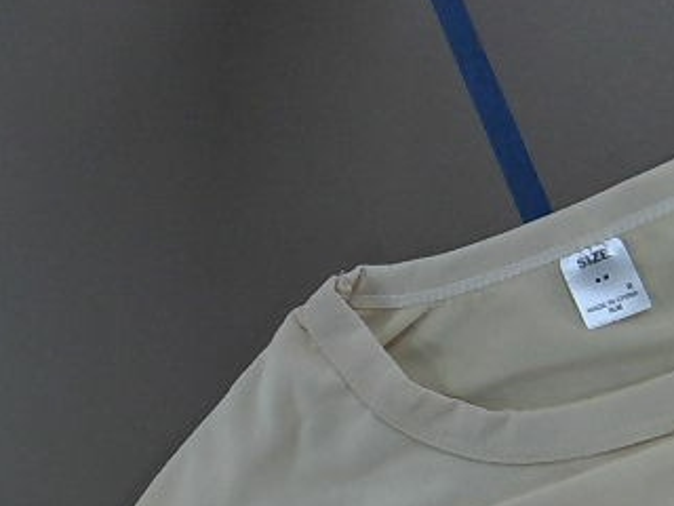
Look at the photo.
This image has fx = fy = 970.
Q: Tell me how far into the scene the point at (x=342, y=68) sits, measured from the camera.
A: approx. 37.8 centimeters
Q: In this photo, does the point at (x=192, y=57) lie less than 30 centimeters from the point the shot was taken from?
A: no
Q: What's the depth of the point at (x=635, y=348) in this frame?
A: approx. 32.4 centimeters
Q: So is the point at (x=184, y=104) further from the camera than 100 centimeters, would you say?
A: no
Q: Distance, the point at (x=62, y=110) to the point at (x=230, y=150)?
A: approx. 8.5 centimeters
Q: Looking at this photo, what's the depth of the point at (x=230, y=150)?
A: approx. 38.7 centimeters
